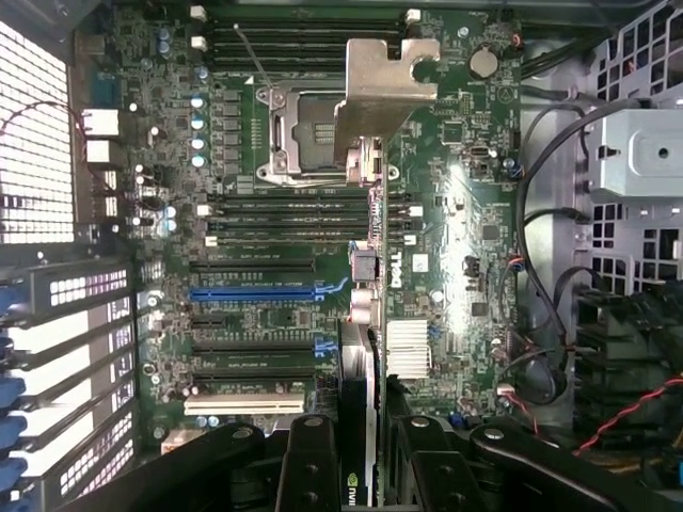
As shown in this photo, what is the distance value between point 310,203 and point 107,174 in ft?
0.461

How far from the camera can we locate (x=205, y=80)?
29.6cm

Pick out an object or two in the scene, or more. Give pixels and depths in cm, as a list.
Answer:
- gpu (360,405): 12.6 cm
- metal cage (640,149): 23.3 cm
- motherboard (470,213): 31.2 cm
- slot covers (75,289): 23.3 cm

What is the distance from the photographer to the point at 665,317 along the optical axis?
235mm

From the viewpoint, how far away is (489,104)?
308 mm

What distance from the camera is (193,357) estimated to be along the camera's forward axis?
0.311 m

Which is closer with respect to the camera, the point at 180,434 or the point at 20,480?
the point at 20,480

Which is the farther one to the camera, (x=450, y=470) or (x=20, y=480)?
(x=20, y=480)

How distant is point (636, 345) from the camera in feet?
0.808

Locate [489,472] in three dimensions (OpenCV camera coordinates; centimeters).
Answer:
(3.4, 4.8, 9.4)

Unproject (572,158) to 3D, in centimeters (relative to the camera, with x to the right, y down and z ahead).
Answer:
(18.3, -8.1, 32.8)

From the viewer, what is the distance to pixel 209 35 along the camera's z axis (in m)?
0.289

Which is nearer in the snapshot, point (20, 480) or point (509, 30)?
point (20, 480)

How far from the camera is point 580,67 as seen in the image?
326 mm

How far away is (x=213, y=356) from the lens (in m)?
0.312

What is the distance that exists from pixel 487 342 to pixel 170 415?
0.245 m

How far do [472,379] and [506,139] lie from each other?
18.2 cm

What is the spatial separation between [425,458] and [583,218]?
294 millimetres
